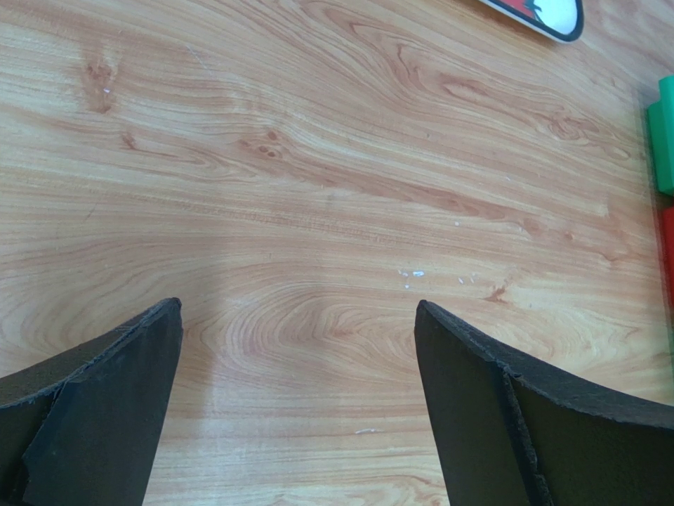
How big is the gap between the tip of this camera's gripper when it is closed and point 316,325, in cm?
10.2

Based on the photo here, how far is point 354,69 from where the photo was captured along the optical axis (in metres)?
0.30

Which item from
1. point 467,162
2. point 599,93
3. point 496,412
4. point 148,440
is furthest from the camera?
point 599,93

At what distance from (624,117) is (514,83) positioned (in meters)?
0.17

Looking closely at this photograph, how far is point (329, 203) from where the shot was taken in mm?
270

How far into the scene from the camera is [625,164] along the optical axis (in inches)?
18.79

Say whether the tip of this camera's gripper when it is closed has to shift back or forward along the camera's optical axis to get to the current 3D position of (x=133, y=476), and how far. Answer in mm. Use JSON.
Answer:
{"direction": "back", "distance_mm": 46}

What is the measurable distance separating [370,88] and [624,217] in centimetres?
30.2

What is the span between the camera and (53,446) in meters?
0.07

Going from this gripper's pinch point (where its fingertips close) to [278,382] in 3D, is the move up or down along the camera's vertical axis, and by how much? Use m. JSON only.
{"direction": "down", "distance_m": 0.046}

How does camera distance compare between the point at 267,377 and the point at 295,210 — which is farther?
the point at 295,210

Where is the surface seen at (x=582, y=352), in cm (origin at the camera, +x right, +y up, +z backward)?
(19.5, -7.9, -37.8)

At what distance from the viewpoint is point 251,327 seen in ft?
0.75

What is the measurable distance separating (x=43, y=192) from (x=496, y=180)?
0.30 m

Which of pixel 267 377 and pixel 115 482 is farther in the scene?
pixel 267 377

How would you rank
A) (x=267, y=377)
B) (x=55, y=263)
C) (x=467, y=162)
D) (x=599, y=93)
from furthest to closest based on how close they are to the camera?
(x=599, y=93), (x=467, y=162), (x=267, y=377), (x=55, y=263)

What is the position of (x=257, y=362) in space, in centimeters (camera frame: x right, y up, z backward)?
(-4.1, -5.5, -22.7)

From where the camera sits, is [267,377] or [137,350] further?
[267,377]

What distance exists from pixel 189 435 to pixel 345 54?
244 millimetres

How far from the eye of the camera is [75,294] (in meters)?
0.19

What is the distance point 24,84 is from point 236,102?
10.2cm

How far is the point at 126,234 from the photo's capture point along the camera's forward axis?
203 mm

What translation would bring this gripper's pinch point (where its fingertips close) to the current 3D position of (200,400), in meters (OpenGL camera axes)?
(-0.051, -0.049, -0.059)

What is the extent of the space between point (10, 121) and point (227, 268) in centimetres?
11.5

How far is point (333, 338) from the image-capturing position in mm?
254

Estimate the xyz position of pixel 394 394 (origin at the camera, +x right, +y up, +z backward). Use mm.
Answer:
(33, -83, -269)

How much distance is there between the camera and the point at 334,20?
11.78 inches
